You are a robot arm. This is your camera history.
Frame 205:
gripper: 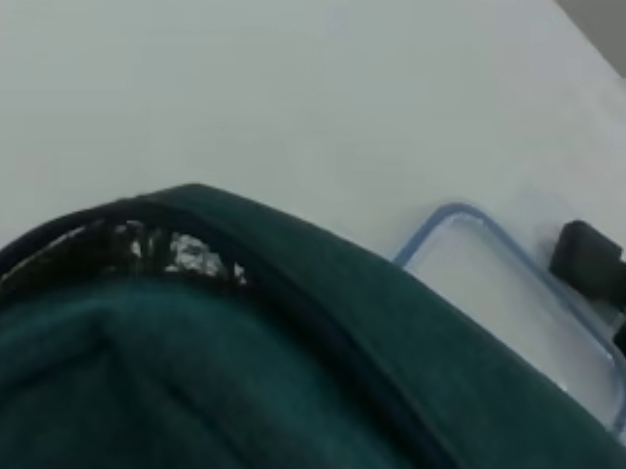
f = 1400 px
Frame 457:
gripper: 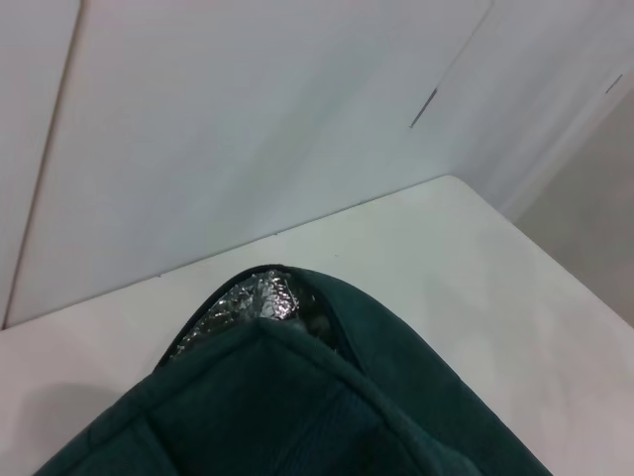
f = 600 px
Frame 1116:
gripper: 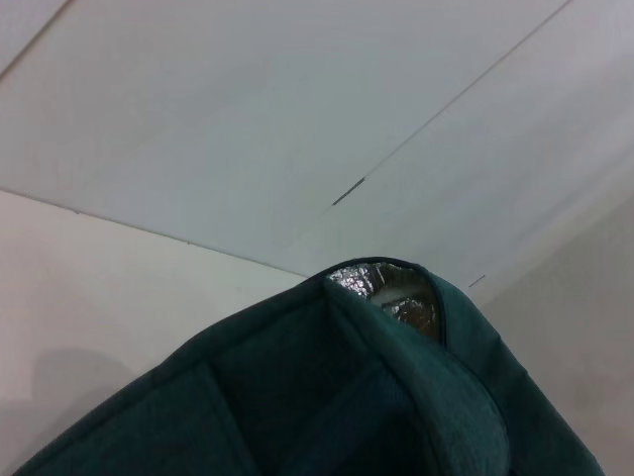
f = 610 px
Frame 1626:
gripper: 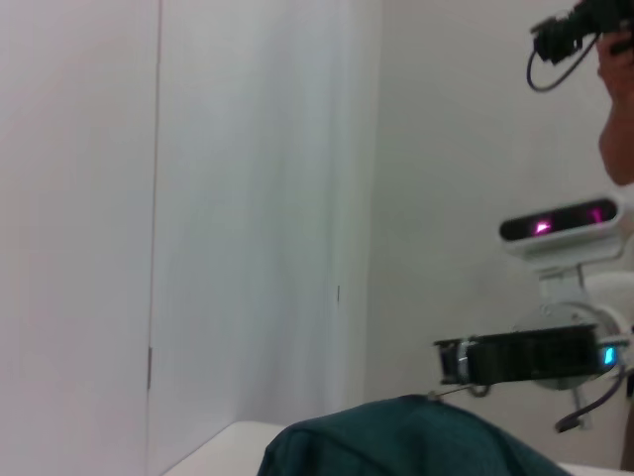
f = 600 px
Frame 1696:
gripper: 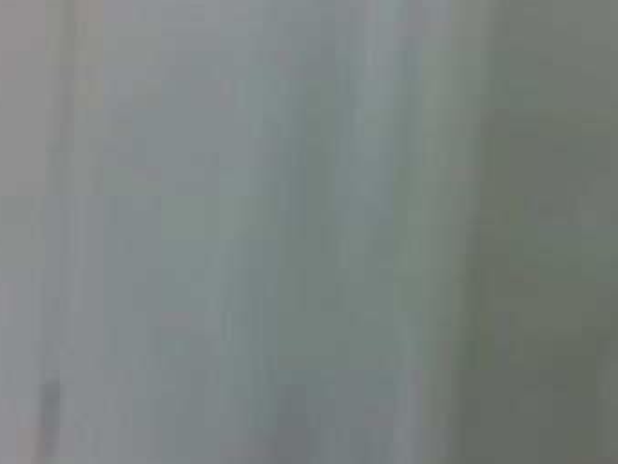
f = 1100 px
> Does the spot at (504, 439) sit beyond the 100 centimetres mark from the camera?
Yep
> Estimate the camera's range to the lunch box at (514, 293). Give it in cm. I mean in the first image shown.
61.6
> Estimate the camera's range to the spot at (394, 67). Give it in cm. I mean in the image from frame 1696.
121.1
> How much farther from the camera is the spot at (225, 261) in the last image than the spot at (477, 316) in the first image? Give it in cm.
23.9
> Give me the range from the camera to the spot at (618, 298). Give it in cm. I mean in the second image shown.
168.2
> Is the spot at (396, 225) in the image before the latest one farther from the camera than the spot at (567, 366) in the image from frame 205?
Yep
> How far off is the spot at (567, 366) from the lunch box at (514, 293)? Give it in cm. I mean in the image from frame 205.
3.8
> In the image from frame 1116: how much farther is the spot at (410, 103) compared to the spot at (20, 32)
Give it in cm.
27.5
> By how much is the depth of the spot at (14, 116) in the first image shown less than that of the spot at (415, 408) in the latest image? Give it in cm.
101.3
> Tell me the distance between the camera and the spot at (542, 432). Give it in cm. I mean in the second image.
53.6
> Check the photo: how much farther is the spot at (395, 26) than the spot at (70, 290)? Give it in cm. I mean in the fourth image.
126.1
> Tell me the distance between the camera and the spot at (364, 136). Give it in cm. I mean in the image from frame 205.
61.1
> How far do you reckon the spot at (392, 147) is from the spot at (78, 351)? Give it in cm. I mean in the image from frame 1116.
39.3
